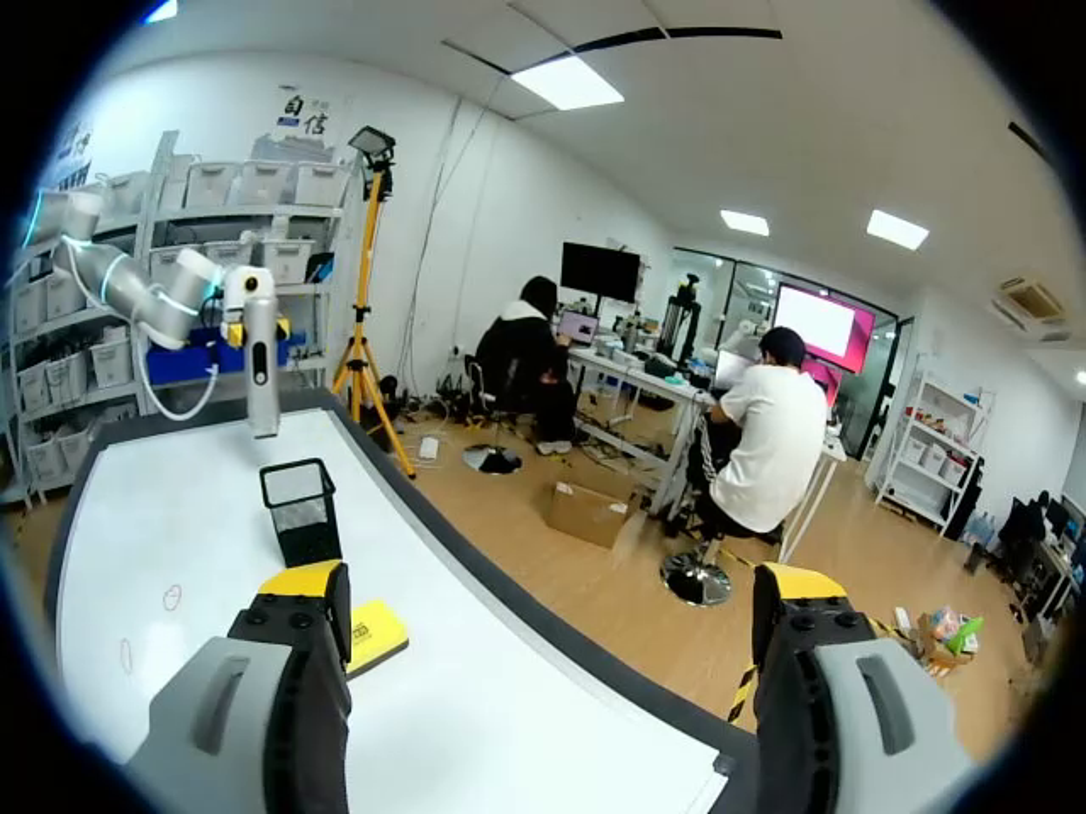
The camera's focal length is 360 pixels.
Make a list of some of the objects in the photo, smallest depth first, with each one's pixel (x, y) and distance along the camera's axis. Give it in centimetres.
- yellow whiteboard eraser: [377, 633]; 24.8 cm
- black mesh pen holder: [297, 496]; 31.8 cm
- white plastic storage bin: [318, 183]; 122.9 cm
- white plastic storage bin: [287, 260]; 129.6 cm
- brown cardboard box: [591, 502]; 156.5 cm
- yellow tripod: [357, 363]; 171.9 cm
- laptop: [581, 328]; 228.6 cm
- black computer monitor: [601, 272]; 238.0 cm

